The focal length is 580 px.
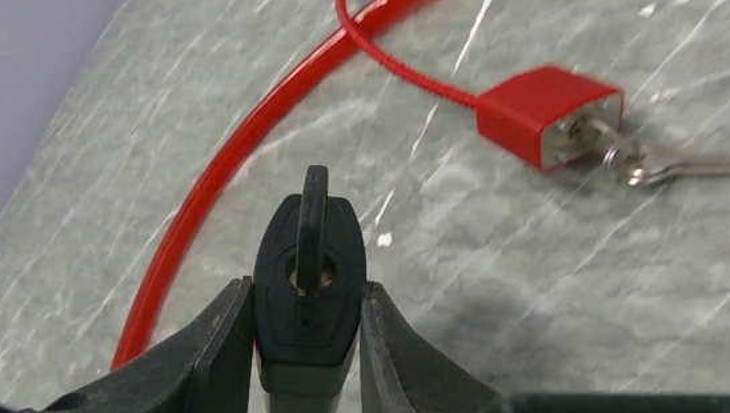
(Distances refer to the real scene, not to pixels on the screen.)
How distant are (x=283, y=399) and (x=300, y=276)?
3.7 centimetres

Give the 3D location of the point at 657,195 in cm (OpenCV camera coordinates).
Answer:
(8.5, -0.3, 17.2)

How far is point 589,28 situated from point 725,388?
128 millimetres

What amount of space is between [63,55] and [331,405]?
60.4cm

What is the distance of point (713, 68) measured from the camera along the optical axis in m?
0.18

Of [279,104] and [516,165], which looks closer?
[516,165]

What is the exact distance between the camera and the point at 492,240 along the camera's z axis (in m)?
0.20

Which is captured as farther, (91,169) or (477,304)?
(91,169)

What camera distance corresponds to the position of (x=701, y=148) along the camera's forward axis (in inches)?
6.71

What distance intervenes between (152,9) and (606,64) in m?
0.46

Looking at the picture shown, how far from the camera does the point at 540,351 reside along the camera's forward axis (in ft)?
0.57

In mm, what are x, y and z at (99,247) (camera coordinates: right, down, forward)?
(-188, 29, 397)

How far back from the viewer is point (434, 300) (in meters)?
0.20

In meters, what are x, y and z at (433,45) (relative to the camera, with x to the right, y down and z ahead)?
(0.030, -0.071, 0.261)

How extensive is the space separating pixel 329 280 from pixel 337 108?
0.533ft

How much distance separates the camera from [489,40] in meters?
0.24

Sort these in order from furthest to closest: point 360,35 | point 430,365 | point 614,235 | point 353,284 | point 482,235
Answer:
1. point 360,35
2. point 482,235
3. point 614,235
4. point 353,284
5. point 430,365

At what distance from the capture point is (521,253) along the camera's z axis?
0.19m

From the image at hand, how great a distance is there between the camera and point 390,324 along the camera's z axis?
0.354ft

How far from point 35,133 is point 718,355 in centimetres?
65.8

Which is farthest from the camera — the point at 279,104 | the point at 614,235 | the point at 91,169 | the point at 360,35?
the point at 91,169

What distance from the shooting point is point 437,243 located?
214 mm

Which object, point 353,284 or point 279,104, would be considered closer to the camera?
point 353,284
